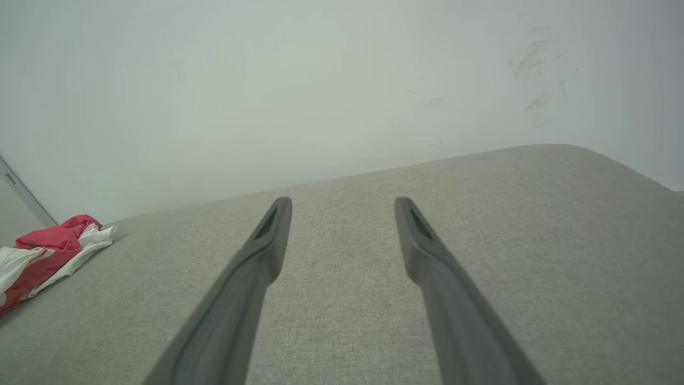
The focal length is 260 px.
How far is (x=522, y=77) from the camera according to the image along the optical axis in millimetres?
537

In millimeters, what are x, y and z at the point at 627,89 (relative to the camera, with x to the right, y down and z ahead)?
(617, -217, 524)

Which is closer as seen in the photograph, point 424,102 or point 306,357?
point 306,357

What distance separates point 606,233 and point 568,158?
0.19 metres

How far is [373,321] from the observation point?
224 mm

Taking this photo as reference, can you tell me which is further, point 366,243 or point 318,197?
point 318,197

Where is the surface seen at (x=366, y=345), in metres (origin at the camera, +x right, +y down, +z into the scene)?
(0.021, 0.126, 0.209)

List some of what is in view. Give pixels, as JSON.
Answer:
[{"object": "garment", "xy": [48, 251]}]

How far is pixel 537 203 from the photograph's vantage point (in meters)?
0.31

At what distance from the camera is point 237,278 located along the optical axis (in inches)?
2.82

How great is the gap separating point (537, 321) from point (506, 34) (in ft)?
1.78

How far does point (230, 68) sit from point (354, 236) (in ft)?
1.63

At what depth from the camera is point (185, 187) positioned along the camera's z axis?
748mm

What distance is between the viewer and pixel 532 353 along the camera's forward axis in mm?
178

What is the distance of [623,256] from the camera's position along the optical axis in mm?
221

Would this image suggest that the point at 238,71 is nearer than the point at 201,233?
No

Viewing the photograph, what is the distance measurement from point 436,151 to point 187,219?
56.4 centimetres

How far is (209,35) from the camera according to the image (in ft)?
1.81
